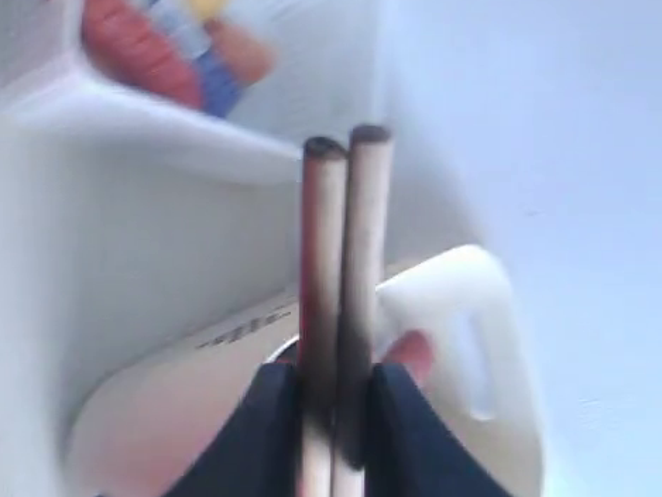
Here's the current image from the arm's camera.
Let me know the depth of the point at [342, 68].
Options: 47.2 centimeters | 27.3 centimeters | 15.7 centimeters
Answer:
47.2 centimeters
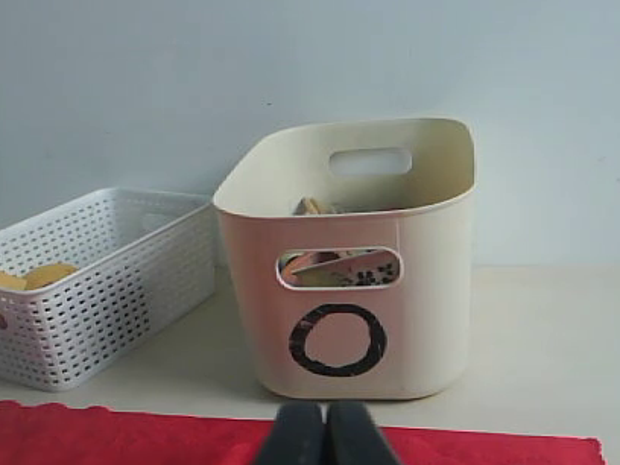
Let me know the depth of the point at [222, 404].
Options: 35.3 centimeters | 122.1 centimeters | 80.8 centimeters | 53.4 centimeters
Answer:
53.4 centimeters
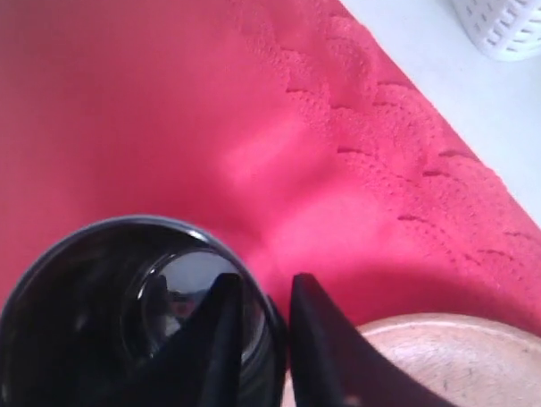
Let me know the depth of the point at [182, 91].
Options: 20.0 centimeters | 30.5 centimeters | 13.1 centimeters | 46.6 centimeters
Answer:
20.0 centimeters
